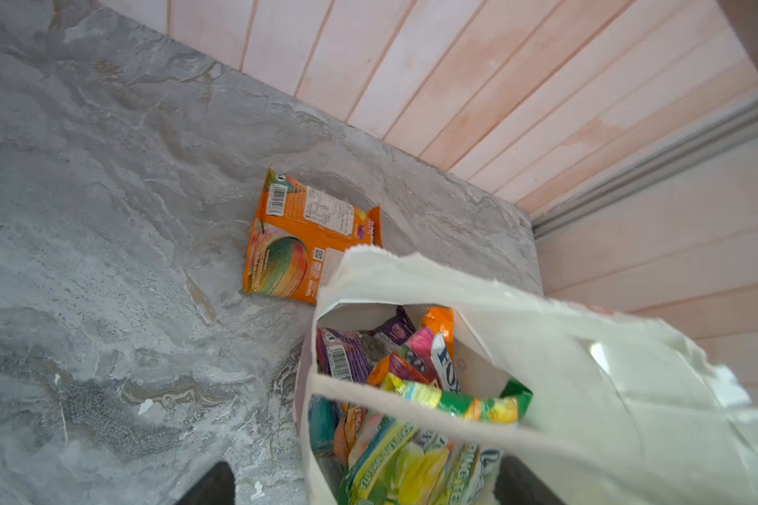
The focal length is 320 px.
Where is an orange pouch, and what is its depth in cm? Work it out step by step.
Location: (306, 226)
Endpoints: (297, 299), (328, 195)
Size in pixels = √((328 − 297)² + (299 − 195)²) = 109 px
Physical size ≈ 11.4 cm
Depth = focal length × physical size ÷ size in pixels = 320 × 11.4 ÷ 109 = 33.5 cm
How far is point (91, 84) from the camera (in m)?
0.302
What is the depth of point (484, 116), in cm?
45.5
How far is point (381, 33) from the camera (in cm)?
35.6
